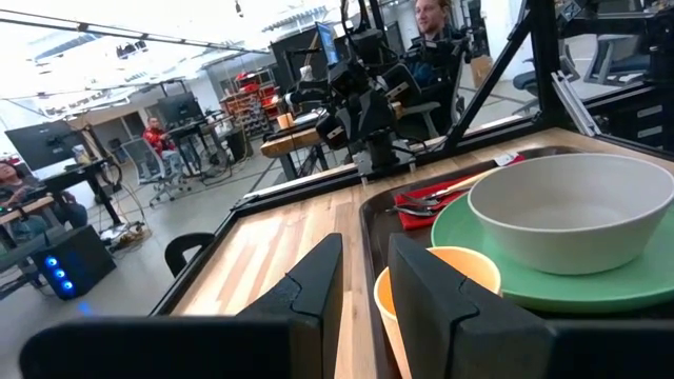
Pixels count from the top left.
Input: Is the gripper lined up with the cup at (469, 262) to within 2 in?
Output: no
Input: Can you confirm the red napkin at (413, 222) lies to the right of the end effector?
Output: yes
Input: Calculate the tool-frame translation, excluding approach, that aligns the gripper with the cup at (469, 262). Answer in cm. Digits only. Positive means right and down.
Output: 8.7, 8.2
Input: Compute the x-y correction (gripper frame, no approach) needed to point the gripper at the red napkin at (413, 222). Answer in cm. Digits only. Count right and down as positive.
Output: 9.8, 16.0
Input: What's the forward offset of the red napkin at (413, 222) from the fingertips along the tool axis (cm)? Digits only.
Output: 36.7
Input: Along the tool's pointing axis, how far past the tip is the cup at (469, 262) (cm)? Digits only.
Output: 12.8
